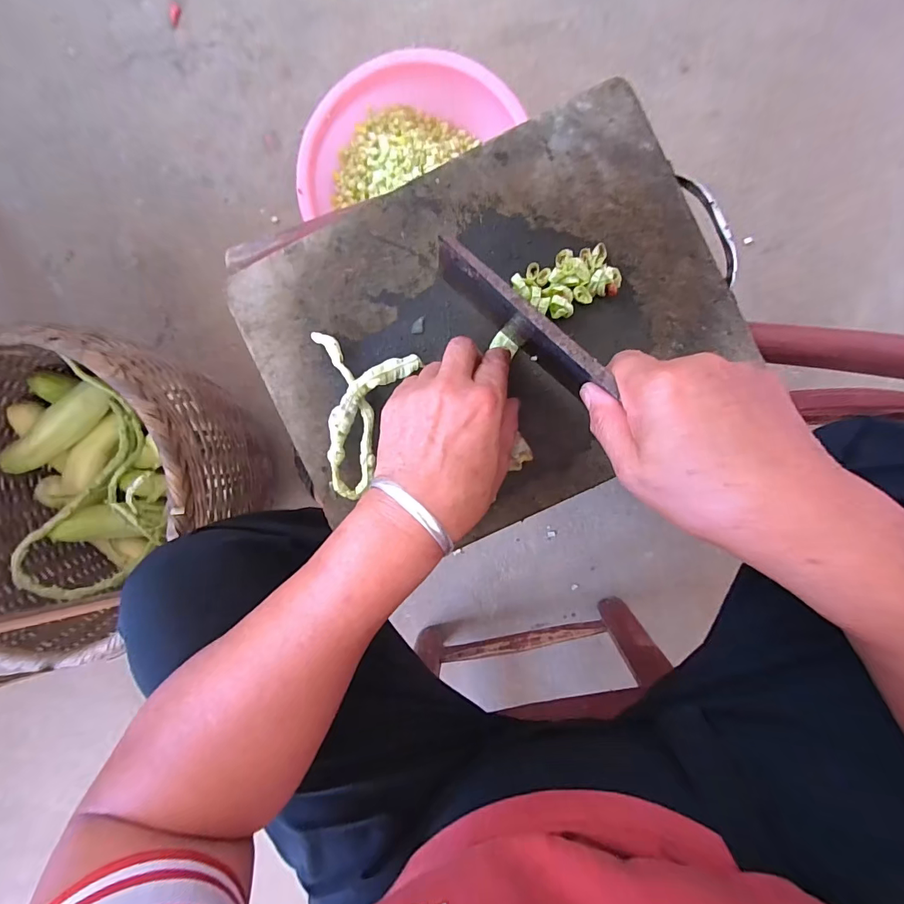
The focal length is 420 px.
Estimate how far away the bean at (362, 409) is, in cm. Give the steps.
Edges: (337, 340), (337, 494)
Physical size ≈ 11.9 cm
Size in pixels = 494 - 340 = 154 px
Distance = focal length · physical size / size in pixels = 420 · 11.9 / 154 = 32.5 cm
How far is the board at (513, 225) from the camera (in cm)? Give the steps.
Edges: (287, 433), (702, 234)
Physical size ≈ 36.4 cm
Size in pixels = √((702 - 287)² + (433 - 234)²) = 460 px
Distance = focal length · physical size / size in pixels = 420 · 36.4 / 460 = 33.2 cm
